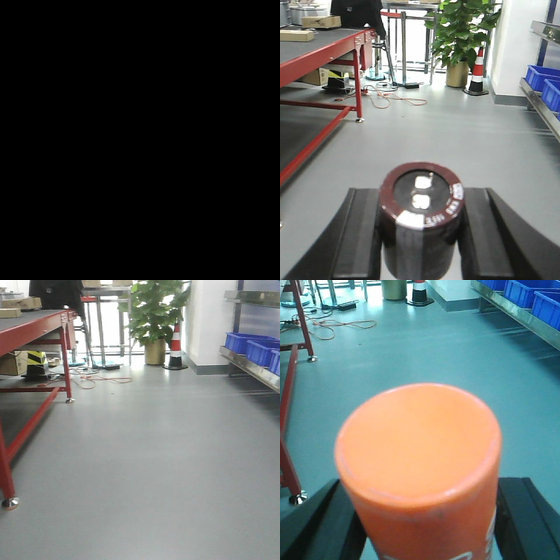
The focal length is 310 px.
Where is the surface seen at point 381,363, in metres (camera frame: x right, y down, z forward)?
(-0.309, -0.458, 2.530)

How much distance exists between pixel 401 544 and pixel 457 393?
45 mm

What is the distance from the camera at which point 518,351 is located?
2.68 meters

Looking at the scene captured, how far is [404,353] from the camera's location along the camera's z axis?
8.826ft

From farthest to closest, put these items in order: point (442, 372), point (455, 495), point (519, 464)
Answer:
point (442, 372), point (519, 464), point (455, 495)

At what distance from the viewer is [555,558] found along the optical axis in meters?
0.07

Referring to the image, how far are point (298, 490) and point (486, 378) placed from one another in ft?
4.99

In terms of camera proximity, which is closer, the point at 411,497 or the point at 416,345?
the point at 411,497

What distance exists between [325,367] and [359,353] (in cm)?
34.9

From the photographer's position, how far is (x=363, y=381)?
2296 millimetres

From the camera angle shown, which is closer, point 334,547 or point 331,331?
point 334,547

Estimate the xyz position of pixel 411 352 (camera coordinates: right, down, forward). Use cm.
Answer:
(-6.9, -59.5, 273.0)

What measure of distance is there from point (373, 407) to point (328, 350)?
2802mm

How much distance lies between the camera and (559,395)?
2075 mm

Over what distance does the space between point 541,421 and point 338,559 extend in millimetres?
1909

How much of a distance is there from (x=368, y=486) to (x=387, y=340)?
2984mm

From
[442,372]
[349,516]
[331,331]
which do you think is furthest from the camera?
[331,331]

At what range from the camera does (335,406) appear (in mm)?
2008

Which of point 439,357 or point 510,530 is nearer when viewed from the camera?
point 510,530

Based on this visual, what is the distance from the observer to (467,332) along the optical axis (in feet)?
10.12

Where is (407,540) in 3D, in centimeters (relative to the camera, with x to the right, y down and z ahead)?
(-0.3, 3.0, 8.1)

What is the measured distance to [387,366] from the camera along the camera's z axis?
249.6cm

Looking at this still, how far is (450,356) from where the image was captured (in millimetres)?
2648
